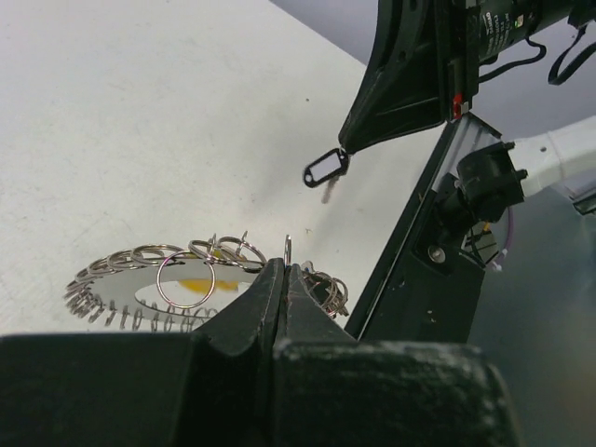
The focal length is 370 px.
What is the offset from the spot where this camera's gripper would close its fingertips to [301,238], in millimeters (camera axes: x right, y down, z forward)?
(12, -2, 354)

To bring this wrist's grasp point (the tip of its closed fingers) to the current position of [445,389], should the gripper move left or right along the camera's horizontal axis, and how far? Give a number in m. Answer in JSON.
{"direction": "right", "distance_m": 0.018}

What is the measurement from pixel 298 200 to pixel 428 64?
0.993ft

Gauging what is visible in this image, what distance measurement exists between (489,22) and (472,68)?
31 mm

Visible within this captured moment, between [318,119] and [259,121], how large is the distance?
10.7 cm

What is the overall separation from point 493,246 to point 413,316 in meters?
0.220

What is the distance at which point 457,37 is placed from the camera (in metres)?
0.239

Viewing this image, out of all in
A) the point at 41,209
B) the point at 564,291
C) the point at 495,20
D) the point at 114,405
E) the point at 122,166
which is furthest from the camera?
the point at 564,291

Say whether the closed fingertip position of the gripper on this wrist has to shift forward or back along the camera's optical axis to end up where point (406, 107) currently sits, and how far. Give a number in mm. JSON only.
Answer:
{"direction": "forward", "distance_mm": 124}

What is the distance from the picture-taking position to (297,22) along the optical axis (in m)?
0.743

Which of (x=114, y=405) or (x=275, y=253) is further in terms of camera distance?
(x=275, y=253)

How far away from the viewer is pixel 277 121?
0.593m

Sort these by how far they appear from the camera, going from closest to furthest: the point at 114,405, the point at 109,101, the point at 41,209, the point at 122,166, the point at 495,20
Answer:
the point at 114,405 < the point at 495,20 < the point at 41,209 < the point at 122,166 < the point at 109,101

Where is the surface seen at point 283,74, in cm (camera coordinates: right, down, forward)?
(-2.2, -27.3, 65.3)

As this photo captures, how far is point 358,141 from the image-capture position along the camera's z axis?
289 mm

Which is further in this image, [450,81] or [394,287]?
[394,287]

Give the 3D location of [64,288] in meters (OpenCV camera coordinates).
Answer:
(-0.244, 0.064, 0.382)

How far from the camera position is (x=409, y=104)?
273 mm

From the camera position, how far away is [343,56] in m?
0.735

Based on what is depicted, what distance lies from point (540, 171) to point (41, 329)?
589 millimetres

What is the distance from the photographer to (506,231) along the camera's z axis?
64.2 cm

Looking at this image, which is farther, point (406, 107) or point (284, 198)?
point (284, 198)

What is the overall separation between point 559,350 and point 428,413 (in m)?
0.675

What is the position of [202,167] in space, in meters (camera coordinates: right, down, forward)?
(-0.130, -0.084, 0.507)

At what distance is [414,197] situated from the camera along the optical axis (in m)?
0.613

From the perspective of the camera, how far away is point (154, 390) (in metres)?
0.031

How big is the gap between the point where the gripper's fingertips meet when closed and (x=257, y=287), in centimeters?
3.9
